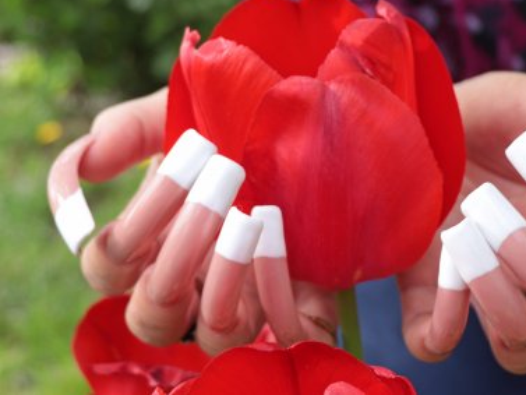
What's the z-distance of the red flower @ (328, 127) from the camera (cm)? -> 57 cm.
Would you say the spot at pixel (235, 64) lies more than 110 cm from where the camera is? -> No.
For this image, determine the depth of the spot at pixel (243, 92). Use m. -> 0.58 m.
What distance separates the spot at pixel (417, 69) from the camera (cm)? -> 61 cm.
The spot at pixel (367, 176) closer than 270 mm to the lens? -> No.
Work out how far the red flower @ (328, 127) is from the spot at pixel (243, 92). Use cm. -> 3 cm.
